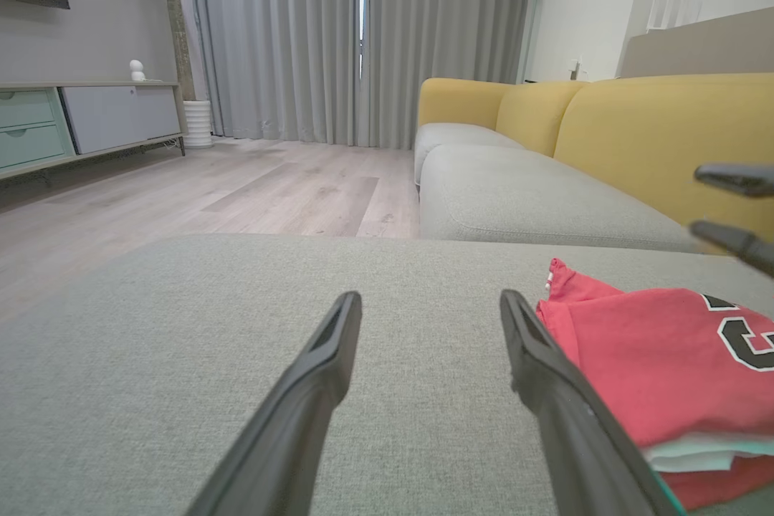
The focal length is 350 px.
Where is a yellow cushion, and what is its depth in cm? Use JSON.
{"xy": [534, 102], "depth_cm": 184.6}
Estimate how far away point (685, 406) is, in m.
0.180
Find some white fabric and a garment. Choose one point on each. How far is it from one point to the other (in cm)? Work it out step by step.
White fabric: at (701, 452), depth ≈ 17.1 cm
Garment: at (694, 368), depth ≈ 21.8 cm
Difference across the image ≈ 4.4 cm
Depth difference = 21.8 - 17.1 = 4.7 cm
Total distance = √(difference across the image² + depth difference²) = √(4.4² + 4.7²) = 6.4 cm
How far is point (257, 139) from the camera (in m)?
3.479
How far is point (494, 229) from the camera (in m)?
0.649
